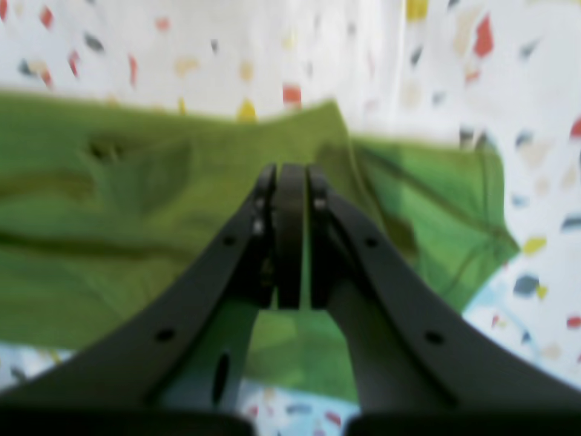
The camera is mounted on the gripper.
How do the surface at 334,350 and the surface at 206,103 compare, which is closer to the camera?
the surface at 206,103
What is the direct line distance between the surface at 24,288 and the surface at 334,350 in centimeters? Round it.
roughly 19 cm
Okay, the surface at 24,288 versus the surface at 461,266: which one's closer to the camera?
the surface at 461,266
Estimate depth: the surface at 563,369. In centimeters, please. Round it.
roughly 19 cm
Can you tell how far the surface at 11,368 is from the camera in centimeters? Round it.
roughly 26 cm
What depth does the camera see the surface at 329,290 at in centimeters? Round it.
roughly 10 cm
